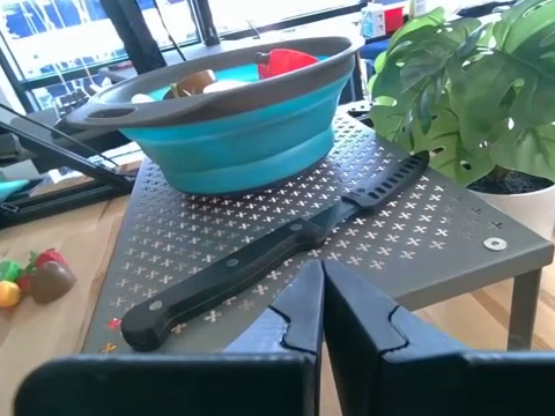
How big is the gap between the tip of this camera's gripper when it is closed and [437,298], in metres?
0.080

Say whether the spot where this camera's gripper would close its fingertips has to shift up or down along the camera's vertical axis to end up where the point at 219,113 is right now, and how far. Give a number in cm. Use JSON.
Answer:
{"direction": "up", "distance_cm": 6.9}

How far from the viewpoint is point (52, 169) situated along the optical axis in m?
0.872

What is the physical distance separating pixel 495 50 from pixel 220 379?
0.906 feet

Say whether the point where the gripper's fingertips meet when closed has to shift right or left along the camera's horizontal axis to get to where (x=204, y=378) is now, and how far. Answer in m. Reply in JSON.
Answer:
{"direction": "left", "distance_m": 0.021}

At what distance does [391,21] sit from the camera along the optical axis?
2.159 metres

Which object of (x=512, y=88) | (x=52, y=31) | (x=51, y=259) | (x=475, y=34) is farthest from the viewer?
(x=52, y=31)

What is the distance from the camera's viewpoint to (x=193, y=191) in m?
0.266

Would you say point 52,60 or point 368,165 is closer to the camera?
point 368,165

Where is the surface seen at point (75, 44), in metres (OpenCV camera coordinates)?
(-1.682, -1.365, 3.164)

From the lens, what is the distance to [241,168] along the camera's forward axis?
0.245 metres

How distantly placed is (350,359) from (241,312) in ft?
0.335

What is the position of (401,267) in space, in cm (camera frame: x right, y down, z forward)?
(5.8, 2.8, 17.3)

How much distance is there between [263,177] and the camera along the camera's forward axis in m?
0.253

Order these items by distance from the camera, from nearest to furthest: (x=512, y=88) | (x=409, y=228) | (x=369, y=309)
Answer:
(x=369, y=309)
(x=409, y=228)
(x=512, y=88)

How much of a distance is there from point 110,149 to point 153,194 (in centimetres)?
70.5

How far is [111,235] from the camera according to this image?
1.846 ft

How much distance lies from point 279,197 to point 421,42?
162 mm

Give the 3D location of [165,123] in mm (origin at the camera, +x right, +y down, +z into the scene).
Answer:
(-59, -45, 202)

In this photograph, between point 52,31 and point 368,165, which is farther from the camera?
point 52,31

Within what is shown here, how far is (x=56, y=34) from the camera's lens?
3.108m

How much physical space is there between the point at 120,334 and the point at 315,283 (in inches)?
4.96

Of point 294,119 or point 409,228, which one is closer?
point 409,228

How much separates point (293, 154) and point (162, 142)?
0.083 metres

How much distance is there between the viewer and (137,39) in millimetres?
582

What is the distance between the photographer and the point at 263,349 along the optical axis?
0.192 feet

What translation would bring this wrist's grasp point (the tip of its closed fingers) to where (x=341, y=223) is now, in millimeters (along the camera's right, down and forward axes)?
(22, -10, 104)
